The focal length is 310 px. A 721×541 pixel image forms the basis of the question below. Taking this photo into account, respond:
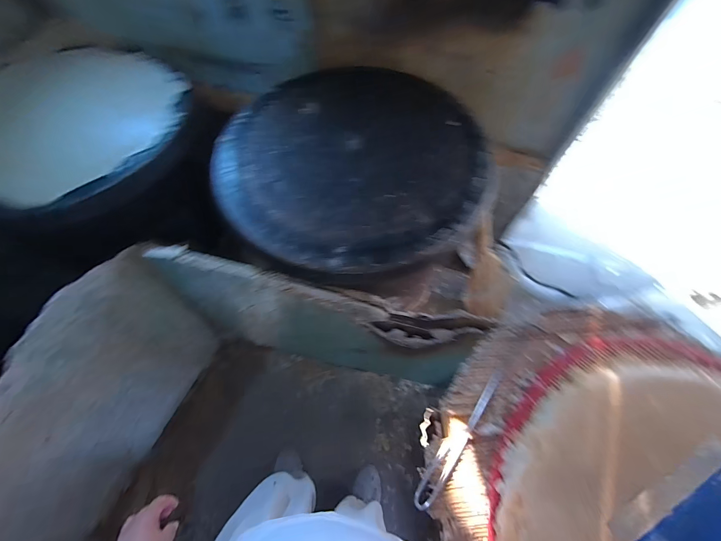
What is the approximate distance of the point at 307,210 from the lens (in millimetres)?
632

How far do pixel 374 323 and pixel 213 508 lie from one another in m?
0.843

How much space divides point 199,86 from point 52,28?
0.472 m

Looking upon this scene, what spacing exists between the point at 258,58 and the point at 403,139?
2.115 ft

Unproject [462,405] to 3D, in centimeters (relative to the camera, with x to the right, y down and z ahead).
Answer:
(18.0, 23.7, 55.3)

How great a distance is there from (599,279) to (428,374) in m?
0.795

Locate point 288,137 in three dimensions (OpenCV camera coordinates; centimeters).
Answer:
(-16.9, -31.1, 73.5)

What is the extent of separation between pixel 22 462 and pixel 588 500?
1.079 m

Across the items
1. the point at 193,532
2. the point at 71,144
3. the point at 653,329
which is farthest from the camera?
the point at 193,532

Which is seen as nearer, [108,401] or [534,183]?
[108,401]

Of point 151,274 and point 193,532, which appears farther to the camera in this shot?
point 193,532

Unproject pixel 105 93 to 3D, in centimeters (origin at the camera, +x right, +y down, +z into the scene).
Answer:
(-72.2, -50.2, 89.1)

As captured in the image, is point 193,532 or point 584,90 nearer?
point 584,90

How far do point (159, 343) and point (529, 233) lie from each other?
1.429 meters

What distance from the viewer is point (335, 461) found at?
109.6 cm

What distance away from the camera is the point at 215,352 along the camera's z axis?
1.188 meters

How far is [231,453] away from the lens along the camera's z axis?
1.077 m

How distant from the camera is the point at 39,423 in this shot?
2.238ft

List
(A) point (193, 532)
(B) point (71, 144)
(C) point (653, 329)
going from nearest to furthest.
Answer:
1. (C) point (653, 329)
2. (B) point (71, 144)
3. (A) point (193, 532)

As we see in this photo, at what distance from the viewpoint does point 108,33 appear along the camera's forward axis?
38.37 inches

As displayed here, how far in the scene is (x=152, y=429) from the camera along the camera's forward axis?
993 mm

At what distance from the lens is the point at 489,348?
59.3 cm

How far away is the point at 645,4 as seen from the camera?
0.651 meters
